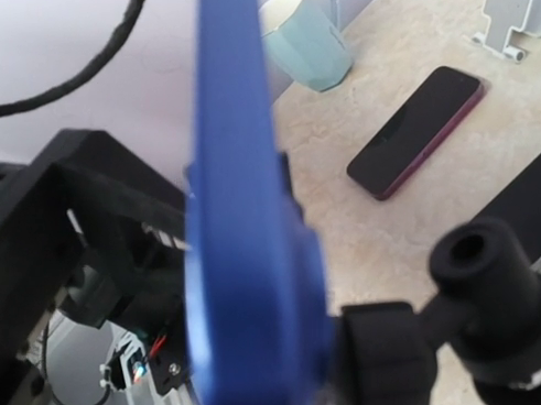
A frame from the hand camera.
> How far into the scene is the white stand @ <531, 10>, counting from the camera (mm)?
482 millimetres.
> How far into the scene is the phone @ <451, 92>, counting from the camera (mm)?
501 millimetres.
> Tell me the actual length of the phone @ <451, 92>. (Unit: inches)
close to 5.7 inches
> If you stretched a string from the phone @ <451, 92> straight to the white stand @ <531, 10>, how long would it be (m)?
I'd say 0.116 metres.
